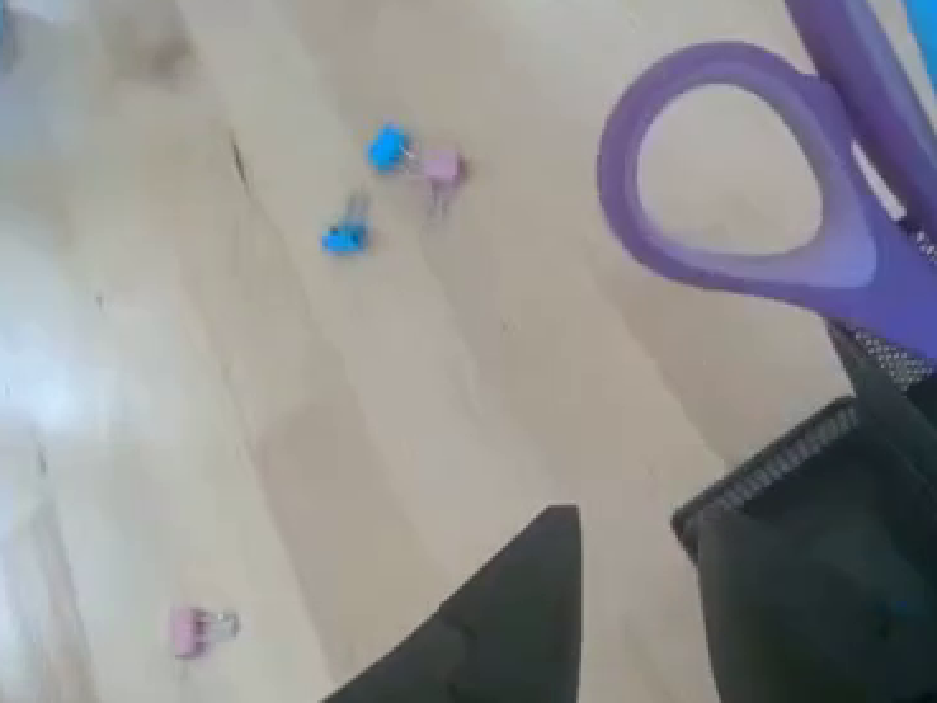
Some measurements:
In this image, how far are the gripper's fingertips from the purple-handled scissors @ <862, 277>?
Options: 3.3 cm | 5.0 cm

5.0 cm

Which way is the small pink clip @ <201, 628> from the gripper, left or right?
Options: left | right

left

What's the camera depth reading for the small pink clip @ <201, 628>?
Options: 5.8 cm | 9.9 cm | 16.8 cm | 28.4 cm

28.4 cm

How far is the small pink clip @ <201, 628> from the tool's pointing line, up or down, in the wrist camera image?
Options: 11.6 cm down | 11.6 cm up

11.6 cm down

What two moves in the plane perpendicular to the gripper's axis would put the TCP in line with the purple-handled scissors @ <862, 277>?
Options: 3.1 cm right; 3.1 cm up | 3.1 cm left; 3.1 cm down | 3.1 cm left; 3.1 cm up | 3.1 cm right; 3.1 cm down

3.1 cm right; 3.1 cm up

